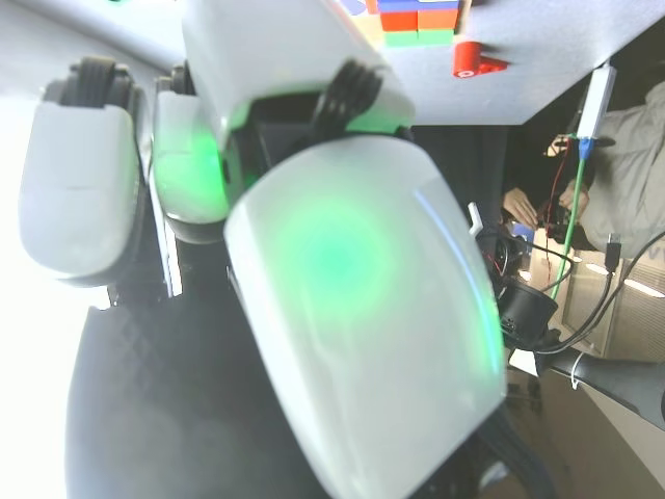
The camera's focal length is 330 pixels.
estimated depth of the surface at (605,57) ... 0.38 m.
